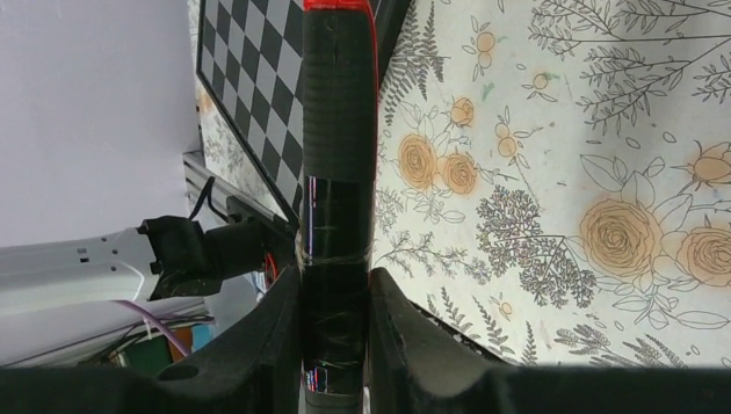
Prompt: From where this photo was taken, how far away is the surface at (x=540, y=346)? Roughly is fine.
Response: 31 centimeters.

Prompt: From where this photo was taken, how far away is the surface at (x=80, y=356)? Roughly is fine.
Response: 82 centimeters.

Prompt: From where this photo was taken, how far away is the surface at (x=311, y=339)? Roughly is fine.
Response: 13 centimeters.

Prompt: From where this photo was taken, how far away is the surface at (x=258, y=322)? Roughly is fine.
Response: 10 centimeters.

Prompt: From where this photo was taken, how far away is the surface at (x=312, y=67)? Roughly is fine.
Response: 12 centimeters.

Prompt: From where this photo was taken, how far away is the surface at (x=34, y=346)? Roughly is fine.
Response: 78 centimeters.

